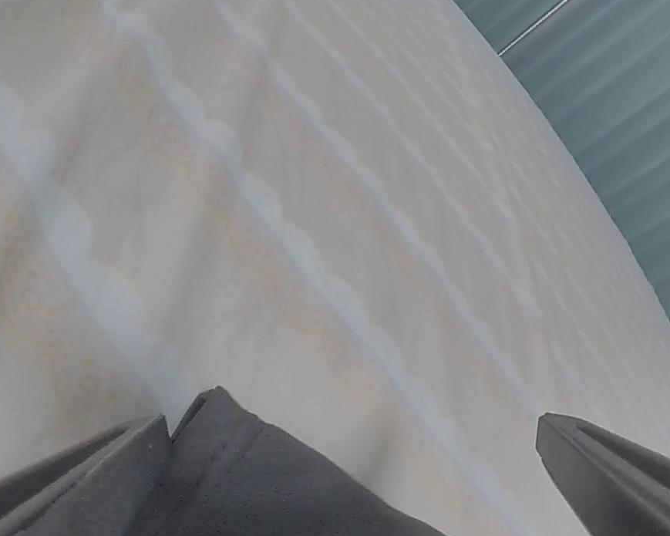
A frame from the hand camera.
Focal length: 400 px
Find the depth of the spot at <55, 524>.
5.3 cm.

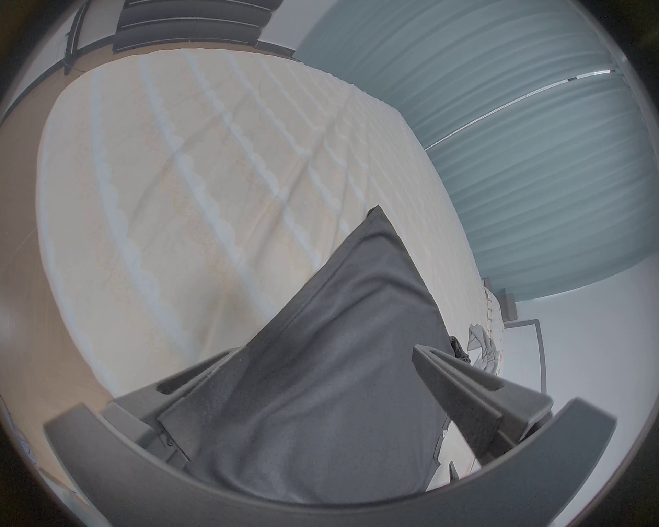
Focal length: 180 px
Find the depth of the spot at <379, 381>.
20.6 cm.

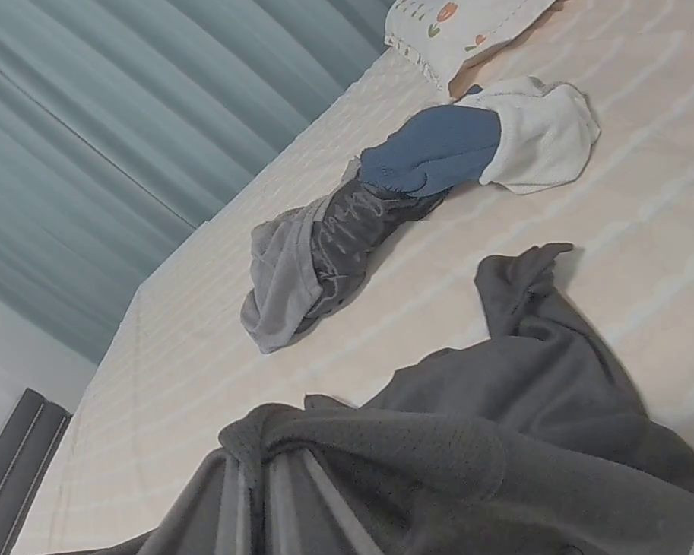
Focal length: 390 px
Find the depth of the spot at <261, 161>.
168.0 cm.

